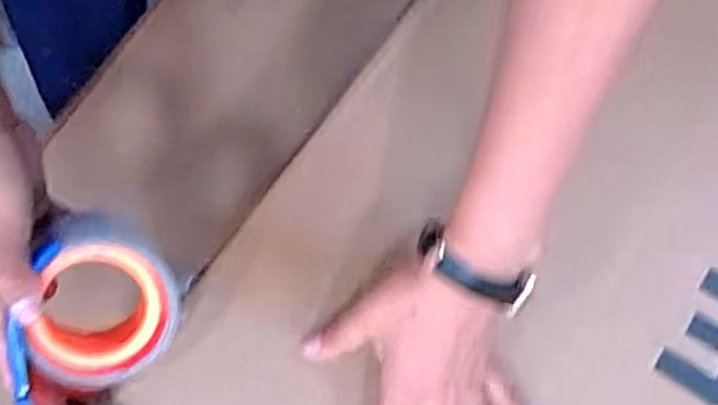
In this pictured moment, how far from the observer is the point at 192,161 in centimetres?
65.9

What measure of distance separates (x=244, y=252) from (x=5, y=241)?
0.479 ft

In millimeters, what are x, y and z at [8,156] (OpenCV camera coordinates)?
(-182, -24, 359)

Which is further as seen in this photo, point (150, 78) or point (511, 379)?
point (150, 78)

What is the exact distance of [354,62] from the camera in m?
0.728

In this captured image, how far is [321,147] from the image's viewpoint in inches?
18.43

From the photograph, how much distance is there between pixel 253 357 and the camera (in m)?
0.421

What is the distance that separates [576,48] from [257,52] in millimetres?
428

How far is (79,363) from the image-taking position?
0.376 meters

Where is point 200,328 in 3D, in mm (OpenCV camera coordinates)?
(-96, 76, 425)

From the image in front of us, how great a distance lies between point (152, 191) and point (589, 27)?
1.409 ft

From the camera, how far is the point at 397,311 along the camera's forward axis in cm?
37.9

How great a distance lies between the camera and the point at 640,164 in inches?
18.74

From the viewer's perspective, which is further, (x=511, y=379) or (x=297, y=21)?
(x=297, y=21)

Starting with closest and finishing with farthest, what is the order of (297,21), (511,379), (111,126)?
(511,379), (111,126), (297,21)

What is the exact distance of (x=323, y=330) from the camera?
41.2 centimetres

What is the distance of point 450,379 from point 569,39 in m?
0.179

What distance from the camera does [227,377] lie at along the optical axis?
1.356 ft

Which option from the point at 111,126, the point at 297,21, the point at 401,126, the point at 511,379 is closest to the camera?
the point at 511,379

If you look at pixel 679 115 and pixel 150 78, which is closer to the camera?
pixel 679 115

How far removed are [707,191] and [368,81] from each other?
0.220 metres

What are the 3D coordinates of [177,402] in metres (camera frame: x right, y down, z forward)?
(-0.105, 0.115, 0.402)

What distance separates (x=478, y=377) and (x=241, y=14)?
45.0 cm
